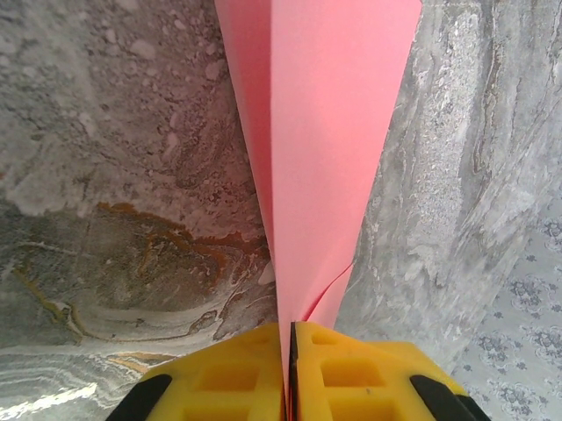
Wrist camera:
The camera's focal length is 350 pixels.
How far is the salmon-pink folded paper sheet at x=325, y=132 from where the picture was taken? approximately 10.8 centimetres
I'd like to know which is nearer the camera: the point at x=407, y=217 or the point at x=200, y=341. the point at x=200, y=341
how far apart the point at x=407, y=217 and the salmon-pink folded paper sheet at x=325, y=132 approximately 9.4 centimetres
Distance of the point at x=467, y=68 from camera < 20 centimetres? (yes/no) yes
The point at x=234, y=256 vs the point at x=227, y=93: is the first one nearer the camera? (yes/no) no
Tell me the distance from the viewpoint to the point at x=25, y=245. approximately 6.5 centimetres
Compute the depth of the point at x=333, y=44 in camera coordinates. approximately 9.5 centimetres
How far apart are the point at x=467, y=68 and the point at x=25, y=245 in real space, point to point? approximately 17.8 centimetres
